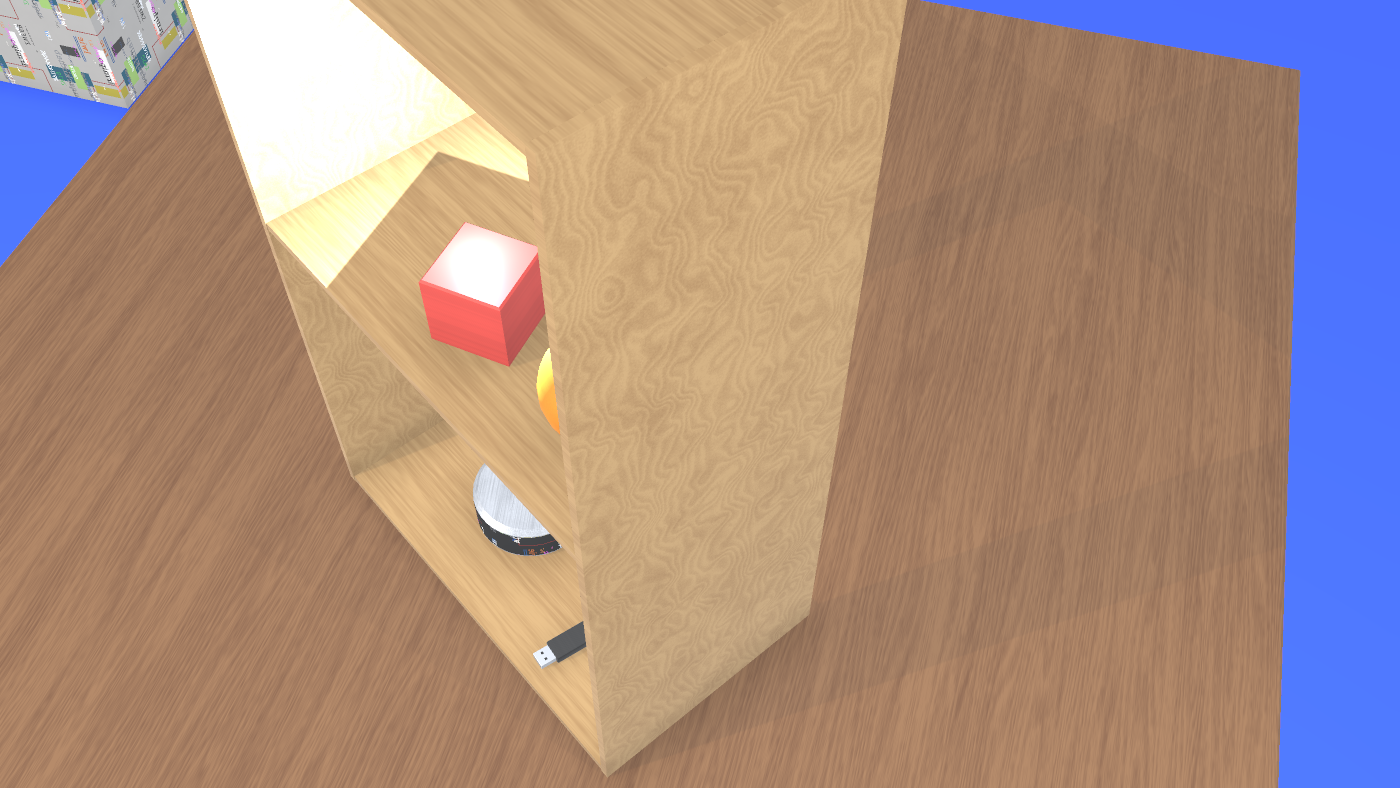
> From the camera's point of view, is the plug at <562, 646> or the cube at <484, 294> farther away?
plug
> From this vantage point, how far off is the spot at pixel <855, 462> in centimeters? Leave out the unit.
106.1
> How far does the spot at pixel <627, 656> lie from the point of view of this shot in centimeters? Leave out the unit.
79.5
